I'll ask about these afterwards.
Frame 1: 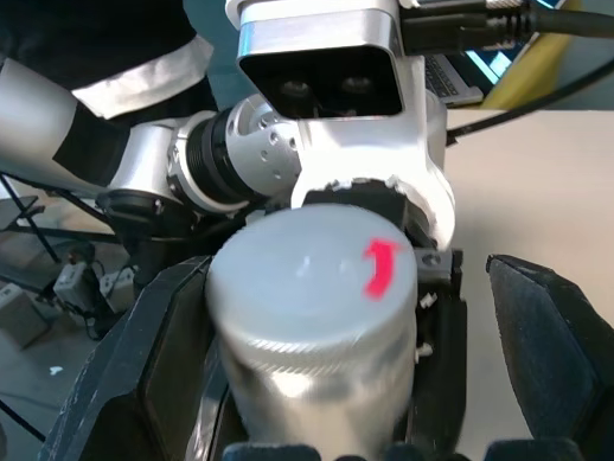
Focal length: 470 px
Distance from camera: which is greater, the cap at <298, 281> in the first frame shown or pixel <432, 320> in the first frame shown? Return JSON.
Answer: {"result": "pixel <432, 320> in the first frame shown"}
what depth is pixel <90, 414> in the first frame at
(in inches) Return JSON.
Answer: {"result_in": 2.8}
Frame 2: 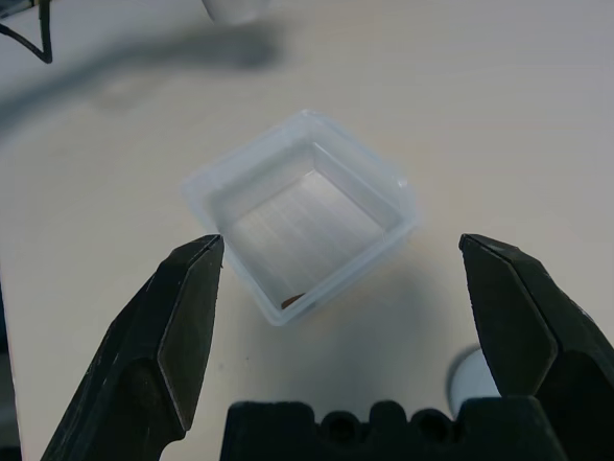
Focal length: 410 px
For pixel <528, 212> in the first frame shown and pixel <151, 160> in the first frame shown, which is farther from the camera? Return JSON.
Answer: {"result": "pixel <528, 212> in the first frame shown"}
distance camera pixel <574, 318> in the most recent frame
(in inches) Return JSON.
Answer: {"result_in": 3.2}
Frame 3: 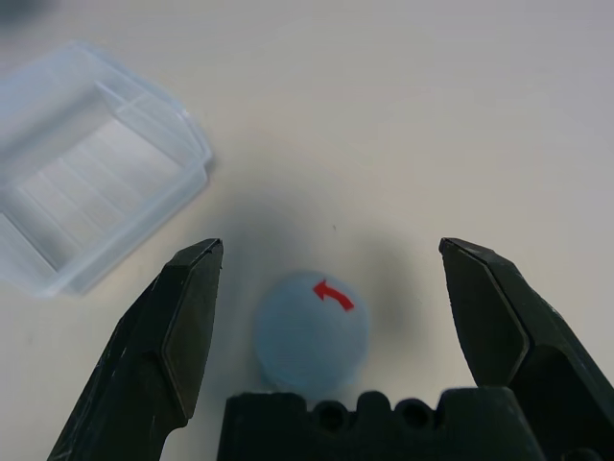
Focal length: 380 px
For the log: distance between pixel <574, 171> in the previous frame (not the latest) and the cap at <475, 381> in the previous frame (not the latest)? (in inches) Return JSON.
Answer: {"result_in": 6.2}
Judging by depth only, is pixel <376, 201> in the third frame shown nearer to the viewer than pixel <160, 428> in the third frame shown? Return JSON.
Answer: {"result": false}
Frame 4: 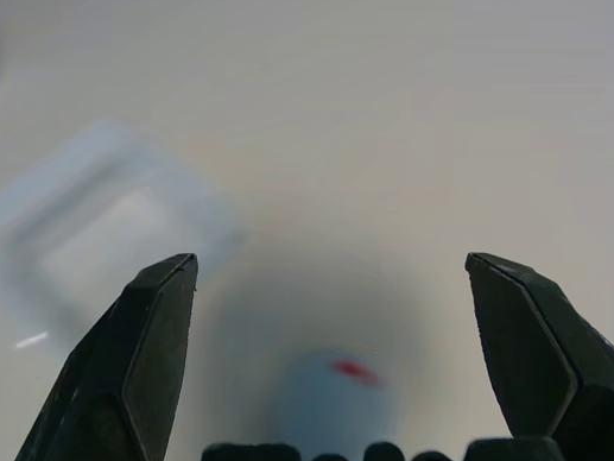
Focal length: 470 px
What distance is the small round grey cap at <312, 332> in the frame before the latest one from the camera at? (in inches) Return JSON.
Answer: {"result_in": 6.6}
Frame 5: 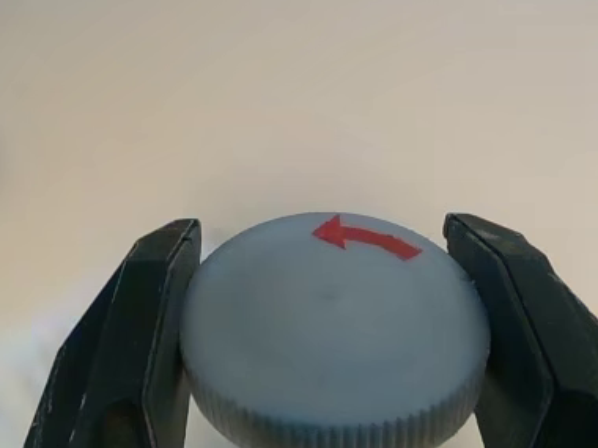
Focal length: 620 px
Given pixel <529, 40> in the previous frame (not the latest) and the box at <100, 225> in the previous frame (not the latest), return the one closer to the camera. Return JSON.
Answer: {"result": "box at <100, 225> in the previous frame (not the latest)"}
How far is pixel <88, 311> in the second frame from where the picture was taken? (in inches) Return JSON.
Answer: {"result_in": 10.2}
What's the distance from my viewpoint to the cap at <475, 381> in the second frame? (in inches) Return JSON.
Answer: {"result_in": 7.6}
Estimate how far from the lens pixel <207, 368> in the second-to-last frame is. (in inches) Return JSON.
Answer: {"result_in": 8.6}
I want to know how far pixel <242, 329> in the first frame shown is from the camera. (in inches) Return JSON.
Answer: {"result_in": 4.1}
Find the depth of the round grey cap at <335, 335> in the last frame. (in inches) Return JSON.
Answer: {"result_in": 3.8}
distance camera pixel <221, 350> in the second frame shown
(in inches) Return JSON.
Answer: {"result_in": 8.9}
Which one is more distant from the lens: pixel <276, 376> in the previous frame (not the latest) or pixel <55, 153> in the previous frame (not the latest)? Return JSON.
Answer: {"result": "pixel <55, 153> in the previous frame (not the latest)"}
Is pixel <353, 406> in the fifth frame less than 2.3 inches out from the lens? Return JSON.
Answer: {"result": false}
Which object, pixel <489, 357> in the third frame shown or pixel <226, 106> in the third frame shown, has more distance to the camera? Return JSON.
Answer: {"result": "pixel <226, 106> in the third frame shown"}
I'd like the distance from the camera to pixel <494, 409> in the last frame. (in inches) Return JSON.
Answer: {"result_in": 4.0}
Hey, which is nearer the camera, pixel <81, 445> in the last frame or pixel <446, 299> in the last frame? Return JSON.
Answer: {"result": "pixel <81, 445> in the last frame"}
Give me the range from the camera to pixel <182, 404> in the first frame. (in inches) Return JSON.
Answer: {"result_in": 3.7}
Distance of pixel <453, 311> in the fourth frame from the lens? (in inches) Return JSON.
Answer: {"result_in": 8.7}
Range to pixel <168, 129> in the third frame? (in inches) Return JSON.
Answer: {"result_in": 9.3}
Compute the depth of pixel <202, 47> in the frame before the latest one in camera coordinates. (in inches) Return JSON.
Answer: {"result_in": 15.5}
